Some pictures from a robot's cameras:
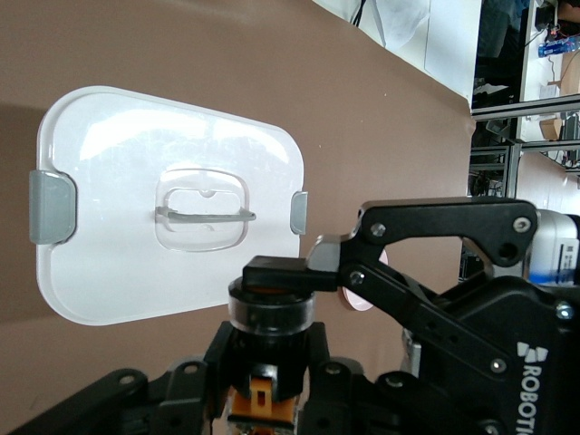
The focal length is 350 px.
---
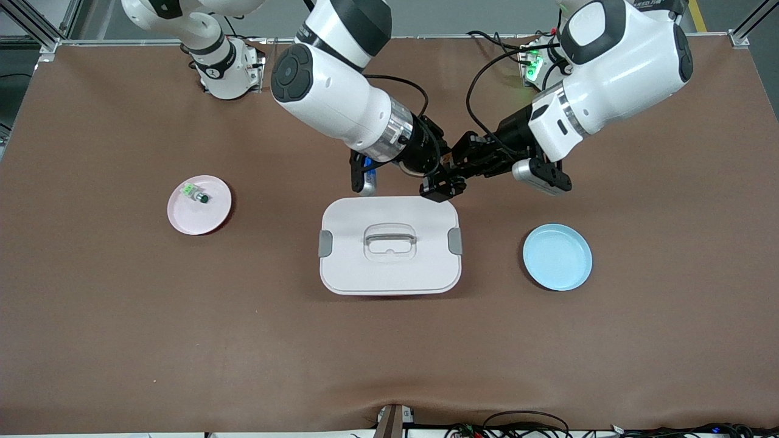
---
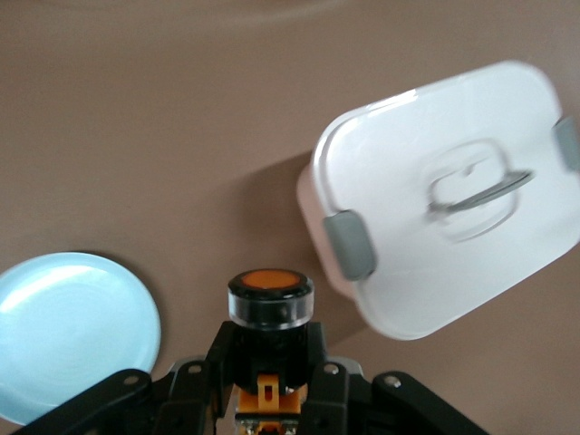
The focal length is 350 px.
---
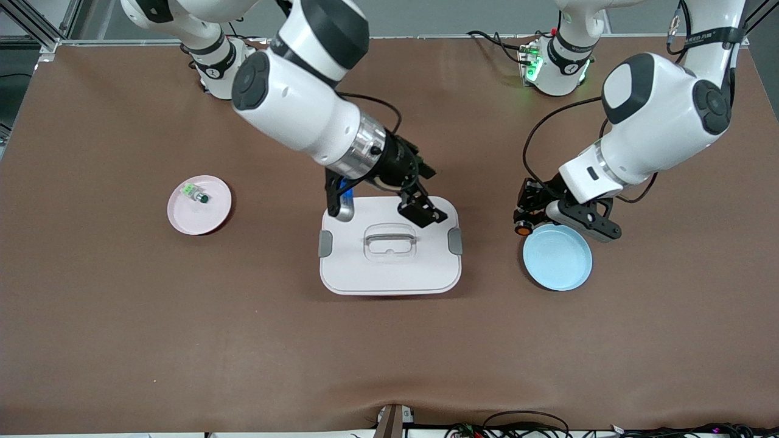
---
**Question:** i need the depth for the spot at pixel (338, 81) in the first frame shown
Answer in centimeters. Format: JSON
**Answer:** {"result_cm": 78.6}

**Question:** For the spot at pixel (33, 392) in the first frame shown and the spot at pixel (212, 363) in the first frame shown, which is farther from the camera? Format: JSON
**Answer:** {"result": "spot at pixel (33, 392) in the first frame shown"}

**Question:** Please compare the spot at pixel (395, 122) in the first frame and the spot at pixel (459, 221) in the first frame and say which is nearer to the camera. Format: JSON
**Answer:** {"result": "spot at pixel (459, 221) in the first frame"}

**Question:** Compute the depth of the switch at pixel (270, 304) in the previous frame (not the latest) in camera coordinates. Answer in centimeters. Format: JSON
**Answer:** {"result_cm": 12.9}

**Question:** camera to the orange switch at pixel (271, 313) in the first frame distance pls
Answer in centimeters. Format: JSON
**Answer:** {"result_cm": 12.8}

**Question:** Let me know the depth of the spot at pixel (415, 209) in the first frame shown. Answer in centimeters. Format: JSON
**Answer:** {"result_cm": 14.1}

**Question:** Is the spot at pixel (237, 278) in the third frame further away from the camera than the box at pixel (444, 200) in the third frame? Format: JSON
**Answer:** {"result": false}

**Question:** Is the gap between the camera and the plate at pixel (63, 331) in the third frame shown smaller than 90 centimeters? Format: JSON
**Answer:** {"result": true}

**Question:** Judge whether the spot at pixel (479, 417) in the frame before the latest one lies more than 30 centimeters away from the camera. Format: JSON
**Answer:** {"result": true}

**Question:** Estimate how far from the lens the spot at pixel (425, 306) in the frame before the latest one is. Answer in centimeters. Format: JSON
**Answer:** {"result_cm": 34.7}

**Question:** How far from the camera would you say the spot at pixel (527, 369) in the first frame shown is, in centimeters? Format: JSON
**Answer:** {"result_cm": 12.9}

